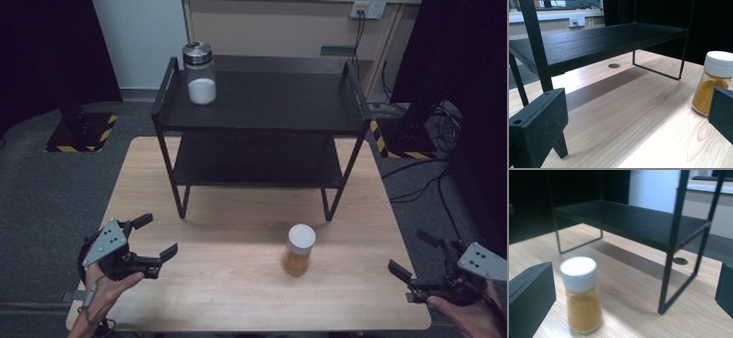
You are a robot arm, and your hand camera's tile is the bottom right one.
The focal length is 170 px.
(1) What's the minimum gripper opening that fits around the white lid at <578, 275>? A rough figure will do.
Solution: Roughly 6 cm
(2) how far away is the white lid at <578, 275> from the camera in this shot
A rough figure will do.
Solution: Roughly 29 cm
